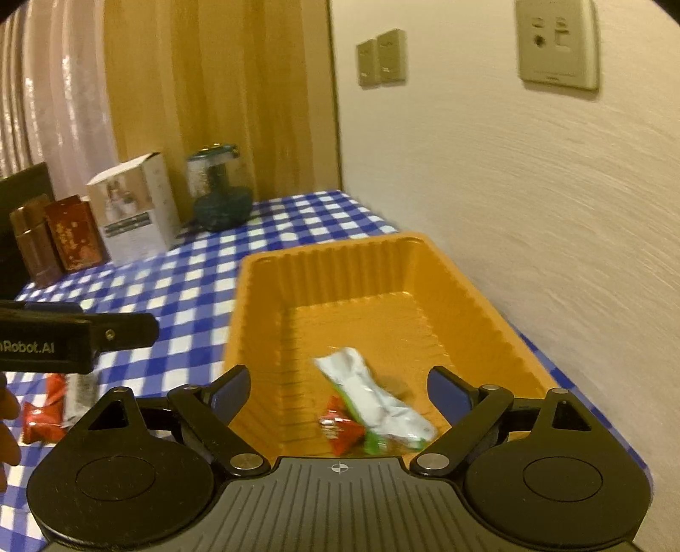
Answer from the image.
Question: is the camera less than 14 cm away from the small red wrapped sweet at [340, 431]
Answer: No.

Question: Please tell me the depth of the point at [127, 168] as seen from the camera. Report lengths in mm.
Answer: 448 mm.

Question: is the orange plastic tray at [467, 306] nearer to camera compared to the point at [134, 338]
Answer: No.

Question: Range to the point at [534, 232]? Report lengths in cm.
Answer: 25.8 cm.

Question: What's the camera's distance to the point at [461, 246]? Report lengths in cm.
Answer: 38.1 cm.

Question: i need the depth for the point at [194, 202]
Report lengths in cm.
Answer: 57.3 cm.

